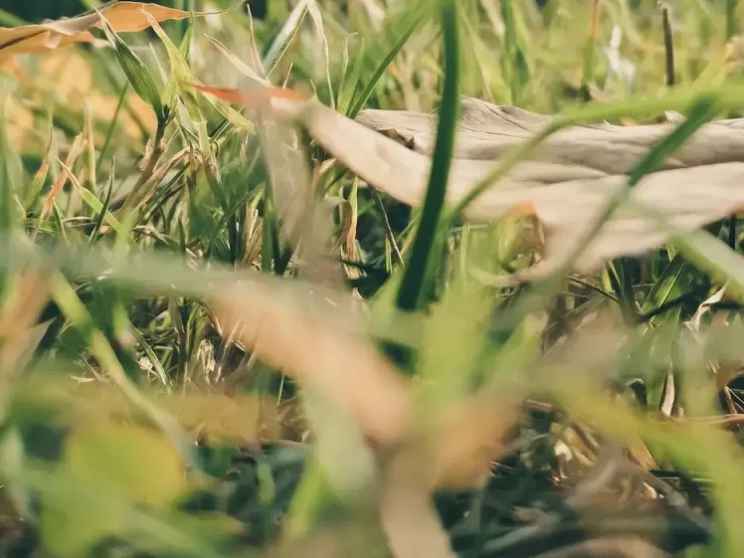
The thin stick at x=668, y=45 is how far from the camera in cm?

~31 centimetres.

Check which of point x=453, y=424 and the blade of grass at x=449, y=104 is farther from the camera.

The blade of grass at x=449, y=104.

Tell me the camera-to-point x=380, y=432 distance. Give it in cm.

~14 centimetres.

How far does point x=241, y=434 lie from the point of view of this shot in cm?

~16 centimetres.

